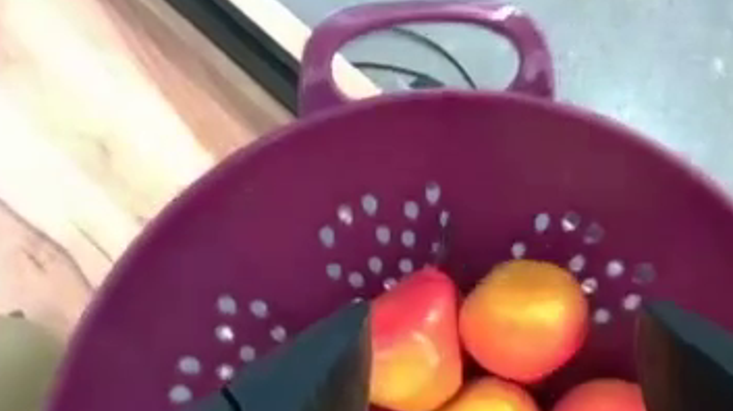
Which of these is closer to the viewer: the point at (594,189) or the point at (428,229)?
The point at (594,189)
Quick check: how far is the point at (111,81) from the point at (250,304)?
26.0 cm
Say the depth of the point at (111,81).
38.0 cm
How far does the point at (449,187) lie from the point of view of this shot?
16.2 cm
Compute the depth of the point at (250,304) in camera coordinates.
15.9 cm
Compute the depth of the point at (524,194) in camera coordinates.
15.8 cm
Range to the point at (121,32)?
38.9 cm
